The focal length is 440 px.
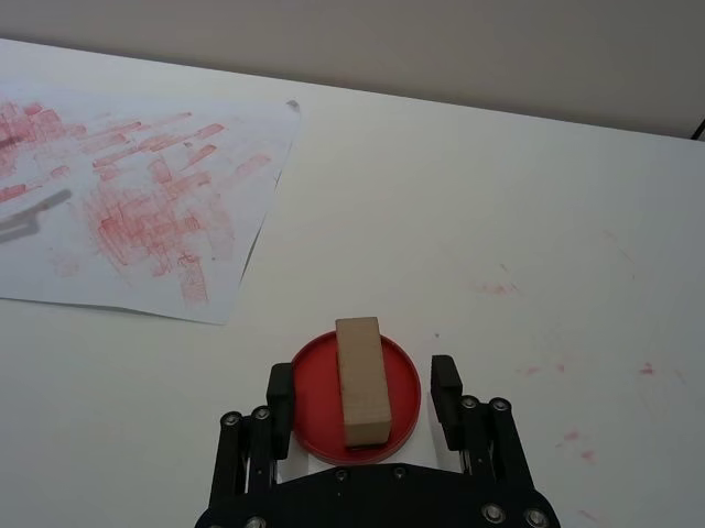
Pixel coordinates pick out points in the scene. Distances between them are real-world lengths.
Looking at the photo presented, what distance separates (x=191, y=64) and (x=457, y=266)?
320 mm

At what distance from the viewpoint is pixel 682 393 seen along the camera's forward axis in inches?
8.38

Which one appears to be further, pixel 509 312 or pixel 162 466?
pixel 509 312

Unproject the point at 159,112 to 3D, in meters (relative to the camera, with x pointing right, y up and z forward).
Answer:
(-0.156, 0.124, 0.351)

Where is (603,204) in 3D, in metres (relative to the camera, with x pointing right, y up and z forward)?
(0.171, 0.041, 0.292)

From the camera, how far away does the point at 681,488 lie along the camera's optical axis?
0.186 m

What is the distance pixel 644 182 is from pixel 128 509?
0.363 meters

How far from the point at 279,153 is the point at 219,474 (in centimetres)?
24.2

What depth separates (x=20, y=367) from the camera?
21.5 centimetres

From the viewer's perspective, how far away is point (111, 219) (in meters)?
0.279

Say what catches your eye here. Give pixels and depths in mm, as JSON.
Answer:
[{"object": "stamp", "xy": [361, 363], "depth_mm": 171}]

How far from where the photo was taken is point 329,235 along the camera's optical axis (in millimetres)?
275

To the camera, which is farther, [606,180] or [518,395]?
[606,180]

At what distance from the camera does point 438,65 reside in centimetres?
34.6

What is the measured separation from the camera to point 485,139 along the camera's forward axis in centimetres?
33.0

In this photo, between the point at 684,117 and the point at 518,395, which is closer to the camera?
the point at 518,395

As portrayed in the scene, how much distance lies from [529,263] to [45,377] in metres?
0.270

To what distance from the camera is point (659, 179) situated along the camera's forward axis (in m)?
0.305
